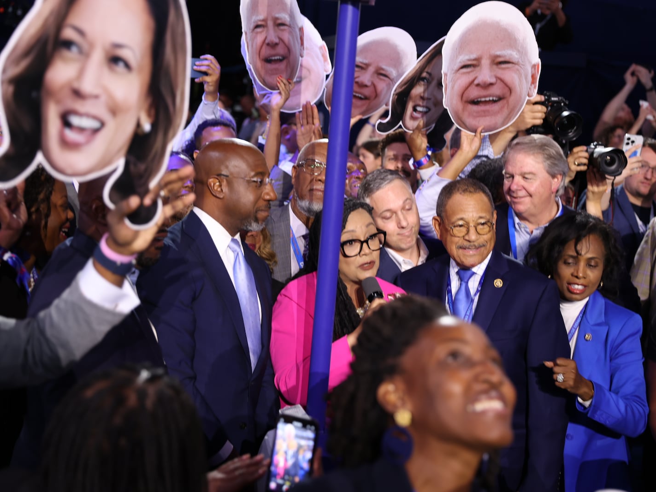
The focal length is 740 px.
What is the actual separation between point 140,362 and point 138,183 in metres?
0.53

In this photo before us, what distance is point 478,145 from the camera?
3.84 m

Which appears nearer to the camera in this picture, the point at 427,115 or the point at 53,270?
the point at 53,270

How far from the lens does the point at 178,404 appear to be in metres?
1.66

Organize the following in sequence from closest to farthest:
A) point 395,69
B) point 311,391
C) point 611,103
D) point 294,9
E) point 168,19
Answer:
1. point 168,19
2. point 311,391
3. point 294,9
4. point 395,69
5. point 611,103

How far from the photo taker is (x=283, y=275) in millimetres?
4024

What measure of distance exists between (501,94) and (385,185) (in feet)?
2.40

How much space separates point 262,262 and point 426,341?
1390mm

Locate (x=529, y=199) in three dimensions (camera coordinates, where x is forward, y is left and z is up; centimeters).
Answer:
(393, -106, 24)

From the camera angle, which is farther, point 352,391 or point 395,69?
point 395,69

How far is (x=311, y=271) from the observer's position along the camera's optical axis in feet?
10.2

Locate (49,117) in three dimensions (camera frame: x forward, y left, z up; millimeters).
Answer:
(1927, 728, 335)

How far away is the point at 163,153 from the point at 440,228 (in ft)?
5.28

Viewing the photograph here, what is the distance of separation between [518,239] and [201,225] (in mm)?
1850

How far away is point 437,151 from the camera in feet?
17.5

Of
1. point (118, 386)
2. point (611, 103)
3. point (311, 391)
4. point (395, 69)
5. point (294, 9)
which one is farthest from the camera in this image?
point (611, 103)

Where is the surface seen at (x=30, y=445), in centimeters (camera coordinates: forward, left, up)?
(217, 88, -59)

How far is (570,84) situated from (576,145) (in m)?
0.65

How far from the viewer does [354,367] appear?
187 centimetres

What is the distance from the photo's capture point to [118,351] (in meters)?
2.13

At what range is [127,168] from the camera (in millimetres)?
2009

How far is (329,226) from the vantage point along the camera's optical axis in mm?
2407
